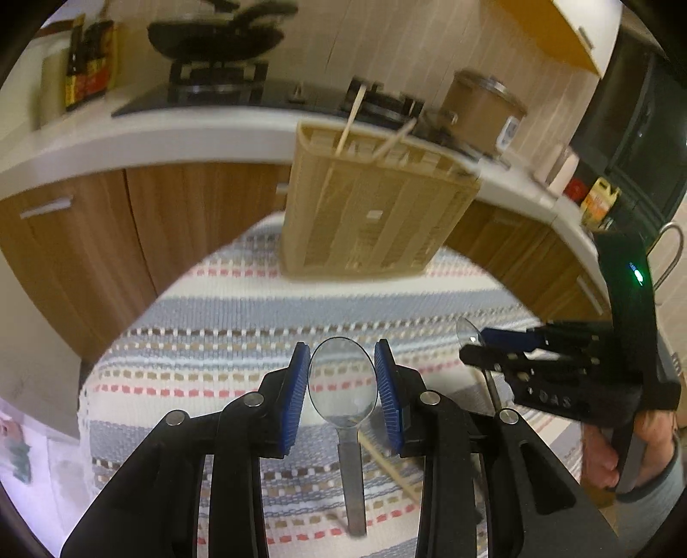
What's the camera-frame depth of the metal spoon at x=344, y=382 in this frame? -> 12.9 cm
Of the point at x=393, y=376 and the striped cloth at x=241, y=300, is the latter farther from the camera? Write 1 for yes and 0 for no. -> 1
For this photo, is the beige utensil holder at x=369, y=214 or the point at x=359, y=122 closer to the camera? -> the beige utensil holder at x=369, y=214
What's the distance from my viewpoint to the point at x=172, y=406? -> 16.1 cm
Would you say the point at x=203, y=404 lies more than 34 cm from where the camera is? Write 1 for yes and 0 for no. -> 0
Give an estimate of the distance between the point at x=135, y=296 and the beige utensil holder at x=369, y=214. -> 48.2 cm
